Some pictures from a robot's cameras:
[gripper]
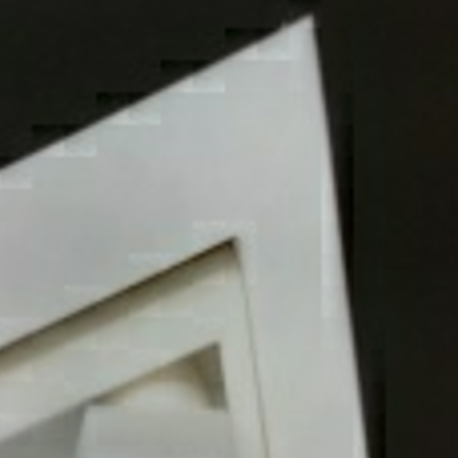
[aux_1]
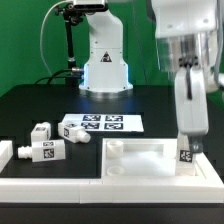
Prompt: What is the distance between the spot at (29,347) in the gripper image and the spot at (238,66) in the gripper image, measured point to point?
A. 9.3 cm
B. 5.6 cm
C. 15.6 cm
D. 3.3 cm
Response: B

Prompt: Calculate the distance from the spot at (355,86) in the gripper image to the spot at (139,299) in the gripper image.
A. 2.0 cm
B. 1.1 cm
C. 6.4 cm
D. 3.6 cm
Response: C

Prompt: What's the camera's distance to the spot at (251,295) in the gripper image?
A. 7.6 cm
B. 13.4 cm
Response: B

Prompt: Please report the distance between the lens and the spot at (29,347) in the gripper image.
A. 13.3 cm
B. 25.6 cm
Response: A

